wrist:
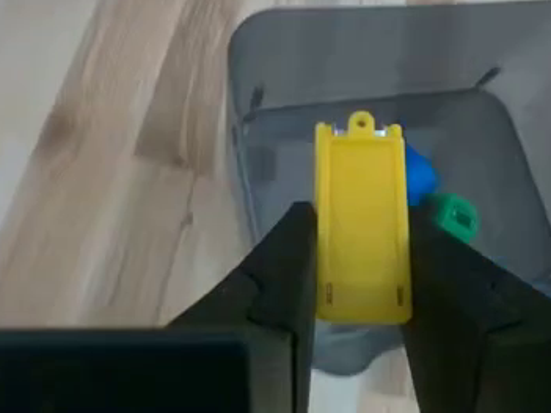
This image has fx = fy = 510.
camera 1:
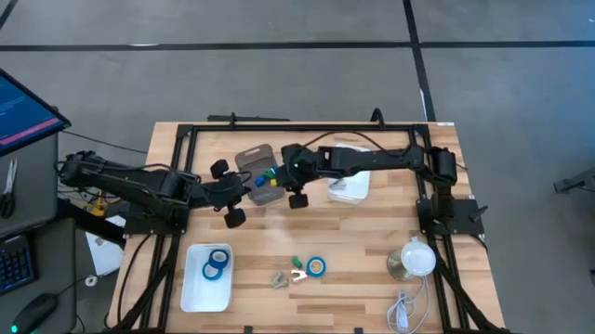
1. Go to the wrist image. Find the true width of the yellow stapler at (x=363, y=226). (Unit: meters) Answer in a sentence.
The estimated width of the yellow stapler at (x=363, y=226) is 0.016 m.
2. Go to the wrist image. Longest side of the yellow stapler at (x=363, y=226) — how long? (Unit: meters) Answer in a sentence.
The actual length of the yellow stapler at (x=363, y=226) is close to 0.039 m.
